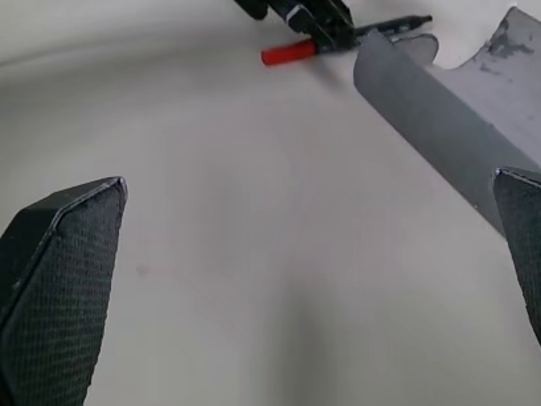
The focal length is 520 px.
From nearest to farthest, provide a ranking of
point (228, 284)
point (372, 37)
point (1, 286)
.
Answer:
1. point (1, 286)
2. point (228, 284)
3. point (372, 37)

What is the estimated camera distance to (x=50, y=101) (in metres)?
0.28

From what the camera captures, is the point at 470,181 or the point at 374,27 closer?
the point at 470,181

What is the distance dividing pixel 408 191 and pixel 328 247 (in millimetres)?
53

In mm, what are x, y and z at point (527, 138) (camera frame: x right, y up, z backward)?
(133, 34, -268)

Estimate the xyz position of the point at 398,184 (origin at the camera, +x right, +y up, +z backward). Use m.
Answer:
(0.060, 0.009, -0.242)

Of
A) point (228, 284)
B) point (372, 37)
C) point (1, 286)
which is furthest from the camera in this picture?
point (372, 37)

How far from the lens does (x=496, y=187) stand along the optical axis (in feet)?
0.34

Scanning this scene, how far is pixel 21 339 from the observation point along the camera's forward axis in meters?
0.06

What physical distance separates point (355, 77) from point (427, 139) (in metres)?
0.06

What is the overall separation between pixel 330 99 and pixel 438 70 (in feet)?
0.25

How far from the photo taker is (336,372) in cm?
17.4

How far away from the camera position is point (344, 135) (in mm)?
265

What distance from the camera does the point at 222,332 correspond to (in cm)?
18.2

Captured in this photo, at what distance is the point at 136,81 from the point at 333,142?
0.12 meters

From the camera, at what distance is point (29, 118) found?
265 mm

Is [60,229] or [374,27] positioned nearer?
[60,229]

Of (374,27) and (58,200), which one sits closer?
(58,200)

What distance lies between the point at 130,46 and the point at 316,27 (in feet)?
0.39

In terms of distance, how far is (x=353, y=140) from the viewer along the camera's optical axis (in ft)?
0.86

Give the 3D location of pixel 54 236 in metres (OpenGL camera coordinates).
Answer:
(-0.029, -0.004, -0.070)

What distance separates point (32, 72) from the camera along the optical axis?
295 mm

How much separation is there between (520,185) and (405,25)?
28.1 centimetres
